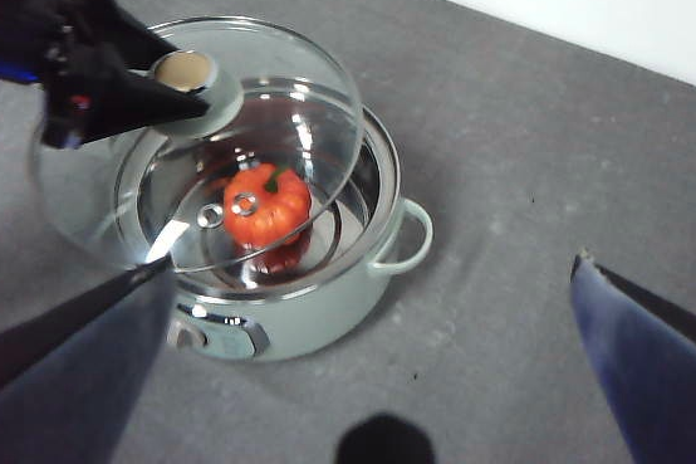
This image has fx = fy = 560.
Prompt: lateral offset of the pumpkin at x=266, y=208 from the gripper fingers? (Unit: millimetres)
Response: left by 94

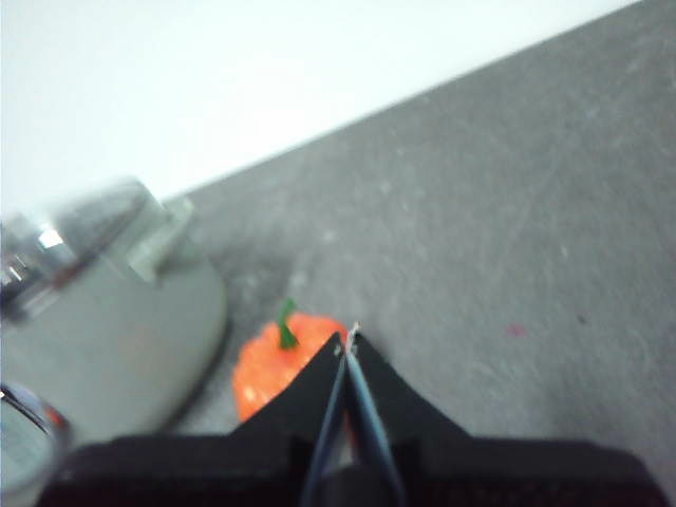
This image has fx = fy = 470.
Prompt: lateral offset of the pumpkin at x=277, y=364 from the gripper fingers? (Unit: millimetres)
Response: left by 40

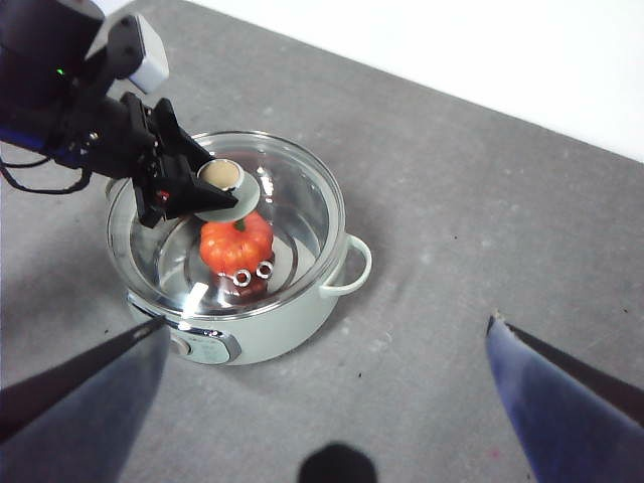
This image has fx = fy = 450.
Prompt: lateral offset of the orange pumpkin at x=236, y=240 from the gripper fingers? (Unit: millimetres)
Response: left by 99

